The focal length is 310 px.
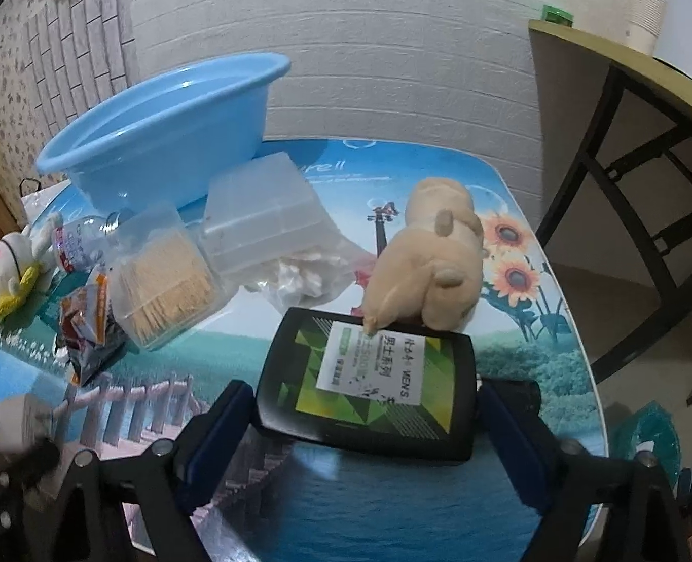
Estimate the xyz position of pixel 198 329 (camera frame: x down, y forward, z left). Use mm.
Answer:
(25, 156, 81)

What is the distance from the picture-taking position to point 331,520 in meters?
0.097

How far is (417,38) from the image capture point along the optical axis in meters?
0.451

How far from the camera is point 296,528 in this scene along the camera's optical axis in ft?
0.310

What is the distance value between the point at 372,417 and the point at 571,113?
2.418ft

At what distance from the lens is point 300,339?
125 mm

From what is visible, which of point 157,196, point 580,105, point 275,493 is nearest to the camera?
point 275,493

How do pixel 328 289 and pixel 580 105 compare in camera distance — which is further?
pixel 580 105

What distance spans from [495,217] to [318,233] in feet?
0.496

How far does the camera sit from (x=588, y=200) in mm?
630

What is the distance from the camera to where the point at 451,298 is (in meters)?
0.120

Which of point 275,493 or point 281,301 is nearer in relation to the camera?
point 275,493

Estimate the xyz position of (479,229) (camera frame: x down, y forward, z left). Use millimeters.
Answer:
(-27, 146, -67)

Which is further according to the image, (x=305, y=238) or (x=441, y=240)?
(x=305, y=238)

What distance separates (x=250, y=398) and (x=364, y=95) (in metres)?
0.639

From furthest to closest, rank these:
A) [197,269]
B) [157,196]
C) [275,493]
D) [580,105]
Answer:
[580,105] > [157,196] > [197,269] > [275,493]

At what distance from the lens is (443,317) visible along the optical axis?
0.411ft

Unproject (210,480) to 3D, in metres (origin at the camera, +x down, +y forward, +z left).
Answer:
(0.056, 0.069, 0.040)

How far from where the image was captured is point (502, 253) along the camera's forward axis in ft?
0.646

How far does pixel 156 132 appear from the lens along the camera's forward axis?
15.1 cm

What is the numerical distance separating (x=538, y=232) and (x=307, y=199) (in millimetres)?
703

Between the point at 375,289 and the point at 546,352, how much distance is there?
0.107 metres

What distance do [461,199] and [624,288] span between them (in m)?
1.146
